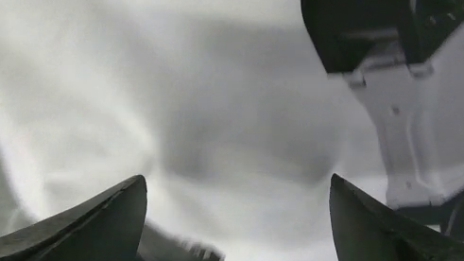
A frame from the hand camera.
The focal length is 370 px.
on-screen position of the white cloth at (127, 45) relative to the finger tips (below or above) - above
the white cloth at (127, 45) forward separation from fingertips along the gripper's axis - 1.2 inches
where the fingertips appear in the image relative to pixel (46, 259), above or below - above
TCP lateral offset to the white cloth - left: 1.6 inches
